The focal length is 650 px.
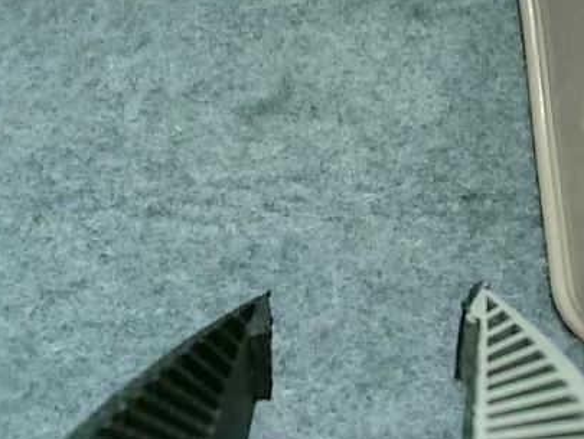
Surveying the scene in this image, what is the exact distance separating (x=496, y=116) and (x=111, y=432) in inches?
6.02

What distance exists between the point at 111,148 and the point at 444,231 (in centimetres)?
10.3

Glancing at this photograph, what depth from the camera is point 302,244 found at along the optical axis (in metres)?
0.19

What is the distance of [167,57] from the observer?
0.21m

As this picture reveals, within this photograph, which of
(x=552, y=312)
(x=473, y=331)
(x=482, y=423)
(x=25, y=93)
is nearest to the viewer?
(x=482, y=423)

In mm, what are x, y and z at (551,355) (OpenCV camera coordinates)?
(41, 21, 101)

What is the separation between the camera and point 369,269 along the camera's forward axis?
0.19m

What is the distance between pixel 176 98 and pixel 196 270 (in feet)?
0.18

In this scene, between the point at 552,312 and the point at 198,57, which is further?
the point at 198,57

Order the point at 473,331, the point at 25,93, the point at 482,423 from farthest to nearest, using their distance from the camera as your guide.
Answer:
the point at 25,93, the point at 473,331, the point at 482,423

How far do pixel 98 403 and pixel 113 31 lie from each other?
0.375 ft

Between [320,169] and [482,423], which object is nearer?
[482,423]

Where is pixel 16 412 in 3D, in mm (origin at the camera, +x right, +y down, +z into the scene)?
(-74, 52, 178)

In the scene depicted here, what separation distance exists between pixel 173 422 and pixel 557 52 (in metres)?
0.15

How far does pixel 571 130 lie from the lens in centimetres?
17.7

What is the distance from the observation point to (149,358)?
0.18 metres

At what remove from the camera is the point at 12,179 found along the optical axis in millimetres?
197

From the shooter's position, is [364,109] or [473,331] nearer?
[473,331]

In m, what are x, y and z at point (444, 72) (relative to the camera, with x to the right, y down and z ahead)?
(0.048, -0.046, 0.203)

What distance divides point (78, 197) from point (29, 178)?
0.02m

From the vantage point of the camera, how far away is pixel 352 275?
186 mm

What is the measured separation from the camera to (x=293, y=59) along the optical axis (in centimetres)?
20.5

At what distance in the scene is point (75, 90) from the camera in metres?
0.20
